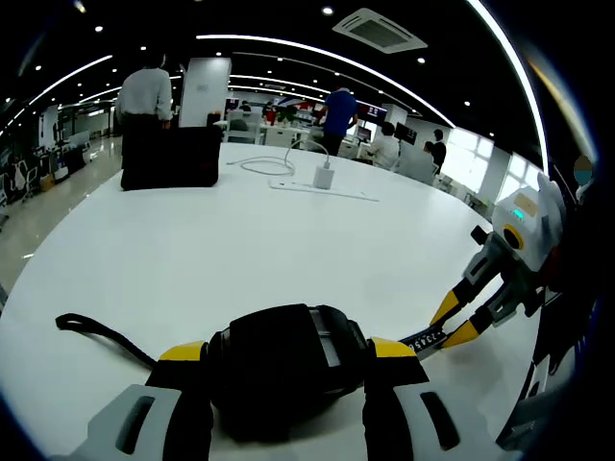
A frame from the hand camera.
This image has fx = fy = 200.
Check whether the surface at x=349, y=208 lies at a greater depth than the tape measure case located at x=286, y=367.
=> yes
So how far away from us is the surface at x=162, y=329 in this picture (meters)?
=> Around 0.137 meters.
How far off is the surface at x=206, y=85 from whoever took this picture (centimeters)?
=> Roughly 341.9 centimeters from the viewpoint.
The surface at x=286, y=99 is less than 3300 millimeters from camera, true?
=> no
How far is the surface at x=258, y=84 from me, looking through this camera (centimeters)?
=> Its depth is about 461.9 centimeters.
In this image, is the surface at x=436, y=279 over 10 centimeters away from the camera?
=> yes
